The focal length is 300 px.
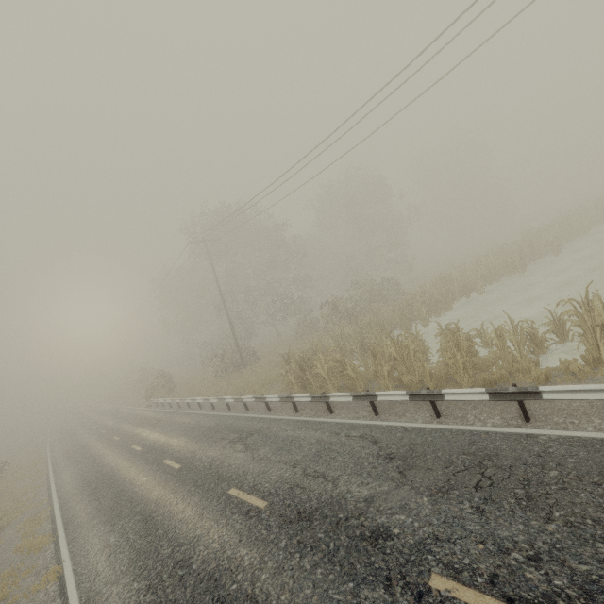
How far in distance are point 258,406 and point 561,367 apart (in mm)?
12378

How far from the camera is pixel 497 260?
21.4 meters

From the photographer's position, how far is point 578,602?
10.8 feet

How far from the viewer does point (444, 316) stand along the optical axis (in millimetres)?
18922

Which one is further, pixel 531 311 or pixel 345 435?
pixel 531 311

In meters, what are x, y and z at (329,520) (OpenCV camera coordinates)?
(0.54, 4.24, 5.86)

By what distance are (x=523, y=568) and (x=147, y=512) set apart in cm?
960

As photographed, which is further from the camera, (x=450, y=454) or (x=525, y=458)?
(x=450, y=454)

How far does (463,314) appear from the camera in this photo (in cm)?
1795

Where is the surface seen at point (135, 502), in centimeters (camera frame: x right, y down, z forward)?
(-557, 670, 1009)

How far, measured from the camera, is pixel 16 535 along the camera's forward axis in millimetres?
12234

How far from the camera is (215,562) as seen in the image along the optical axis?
6043 mm

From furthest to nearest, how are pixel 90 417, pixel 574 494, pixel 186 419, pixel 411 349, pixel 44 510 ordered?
pixel 90 417, pixel 186 419, pixel 44 510, pixel 411 349, pixel 574 494

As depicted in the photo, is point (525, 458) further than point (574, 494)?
Yes

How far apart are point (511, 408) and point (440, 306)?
11773mm

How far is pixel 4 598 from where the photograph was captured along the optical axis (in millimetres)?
8320

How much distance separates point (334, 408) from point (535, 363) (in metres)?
6.62

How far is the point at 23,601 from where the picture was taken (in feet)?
25.8

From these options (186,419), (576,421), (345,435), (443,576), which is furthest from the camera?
(186,419)

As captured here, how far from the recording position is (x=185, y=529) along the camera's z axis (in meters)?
7.50

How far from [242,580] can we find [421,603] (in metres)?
3.18
